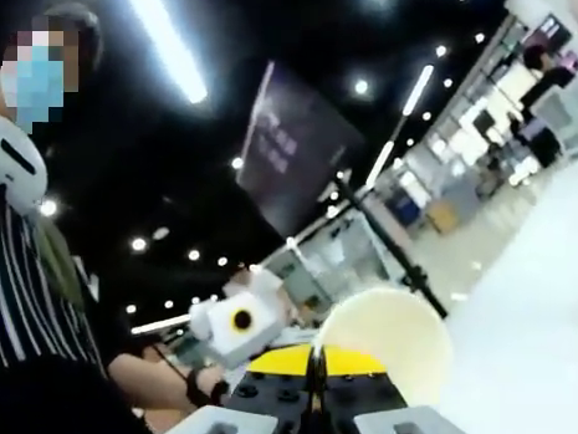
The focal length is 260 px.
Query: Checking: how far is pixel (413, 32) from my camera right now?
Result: Approximately 2.65 m.
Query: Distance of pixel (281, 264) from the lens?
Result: Depth: 6.50 m.
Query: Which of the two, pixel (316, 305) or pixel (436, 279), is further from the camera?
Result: Looks like pixel (316, 305).
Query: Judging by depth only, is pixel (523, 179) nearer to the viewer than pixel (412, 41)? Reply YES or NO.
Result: NO
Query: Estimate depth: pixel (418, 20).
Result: That's 2.47 m.
